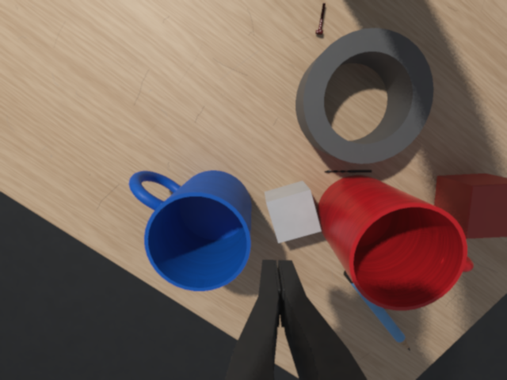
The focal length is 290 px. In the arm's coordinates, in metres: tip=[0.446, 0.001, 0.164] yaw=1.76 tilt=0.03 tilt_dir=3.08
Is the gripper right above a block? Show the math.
Block: at (292, 211)
Where the gripper would land: (262, 185)
Offset right in the picture ≈ 0.028 m
Offset up in the picture ≈ -0.015 m
Picture right, in the arm's axes = (cos(yaw), sin(yaw)) = (cos(1.76), sin(1.76)) = (-0.188, 0.982)
Picture up, in the arm's axes = (-sin(yaw), cos(yaw)) = (-0.982, -0.188)
Move = offset right * picture right + offset up * picture up = 0.028 * (-0.188, 0.982) + (-0.015) * (-0.982, -0.188) = (0.009, 0.030) m
Goal = tip + move = (0.446, 0.001) + (0.009, 0.030) = (0.455, 0.031) m
Distance to move = sqrt(0.009^2 + 0.030^2) = 0.031 m
Lined up (within 0.02 m)? 0.031 >= 0.02, so no
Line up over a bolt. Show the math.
Bolt: at (319, 29)
Where the gripper would land: (262, 185)
Offset right in the picture ≈ 0.052 m
Offset up in the picture ≈ 0.153 m
Picture right, in the arm's axes = (cos(yaw), sin(yaw)) = (cos(1.76), sin(1.76)) = (-0.188, 0.982)
Picture up, in the arm's axes = (-sin(yaw), cos(yaw)) = (-0.982, -0.188)
Move = offset right * picture right + offset up * picture up = 0.052 * (-0.188, 0.982) + 0.153 * (-0.982, -0.188) = (-0.160, 0.022) m
Goal = tip + move = (0.446, 0.001) + (-0.160, 0.022) = (0.286, 0.023) m
Distance to move = sqrt((-0.160)^2 + 0.022^2) = 0.162 m
Already lined up (within 0.02 m)? 0.162 >= 0.02, so no
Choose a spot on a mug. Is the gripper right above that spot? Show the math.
Mug: at (196, 229)
Where the gripper would land: (262, 185)
Offset right in the picture ≈ -0.072 m
Offset up in the picture ≈ -0.048 m
Picture right, in the arm's axes = (cos(yaw), sin(yaw)) = (cos(1.76), sin(1.76)) = (-0.188, 0.982)
Picture up, in the arm's axes = (-sin(yaw), cos(yaw)) = (-0.982, -0.188)
Move = offset right * picture right + offset up * picture up = -0.072 * (-0.188, 0.982) + (-0.048) * (-0.982, -0.188) = (0.061, -0.062) m
Goal = tip + move = (0.446, 0.001) + (0.061, -0.062) = (0.507, -0.061) m
Distance to move = sqrt(0.061^2 + (-0.062)^2) = 0.087 m
Lined up (within 0.02 m)? 0.087 >= 0.02, so no
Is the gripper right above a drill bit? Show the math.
Drill bit: at (348, 171)
Where the gripper would land: (262, 185)
Offset right in the picture ≈ 0.092 m
Offset up in the picture ≈ 0.017 m
Picture right, in the arm's axes = (cos(yaw), sin(yaw)) = (cos(1.76), sin(1.76)) = (-0.188, 0.982)
Picture up, in the arm's axes = (-sin(yaw), cos(yaw)) = (-0.982, -0.188)
Move = offset right * picture right + offset up * picture up = 0.092 * (-0.188, 0.982) + 0.017 * (-0.982, -0.188) = (-0.034, 0.087) m
Goal = tip + move = (0.446, 0.001) + (-0.034, 0.087) = (0.412, 0.088) m
Distance to move = sqrt((-0.034)^2 + 0.087^2) = 0.093 m
Lined up (within 0.02 m)? 0.093 >= 0.02, so no
